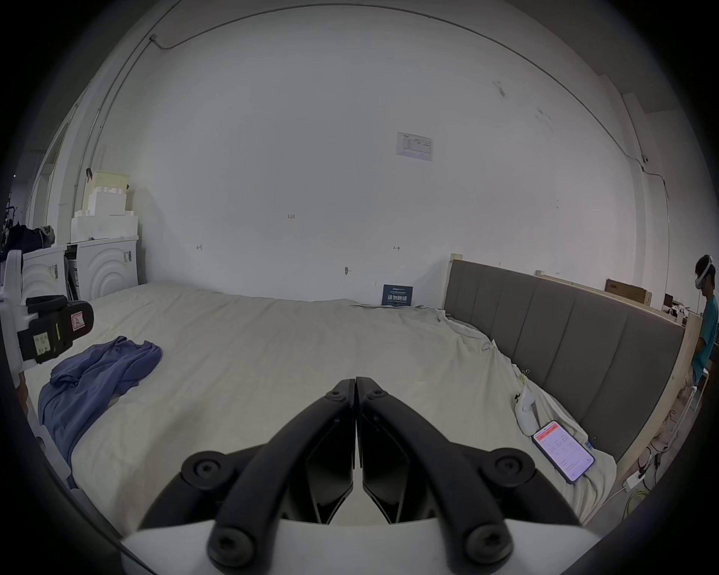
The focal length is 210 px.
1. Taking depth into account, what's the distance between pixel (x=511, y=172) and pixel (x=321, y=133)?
130.0 centimetres
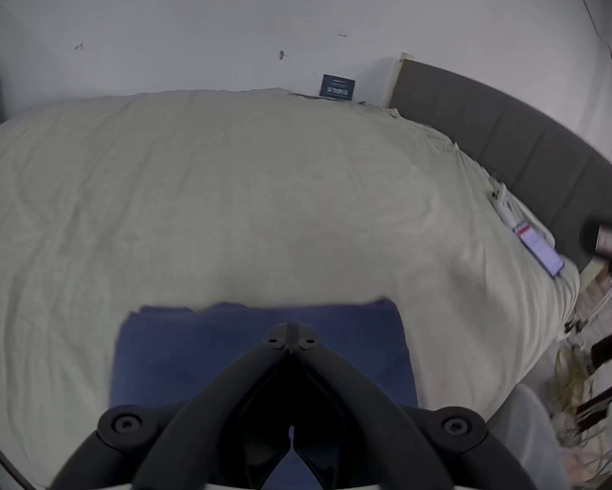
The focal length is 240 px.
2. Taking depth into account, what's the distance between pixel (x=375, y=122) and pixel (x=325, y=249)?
66.9 centimetres
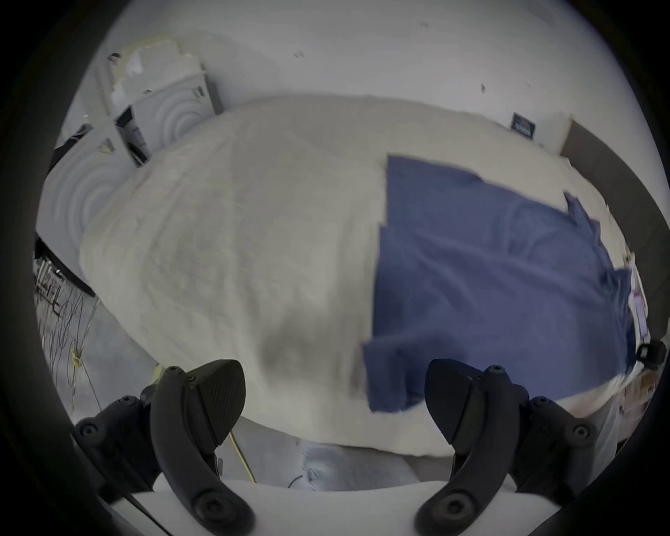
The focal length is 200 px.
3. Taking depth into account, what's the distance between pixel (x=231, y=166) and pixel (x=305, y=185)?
18.9 centimetres
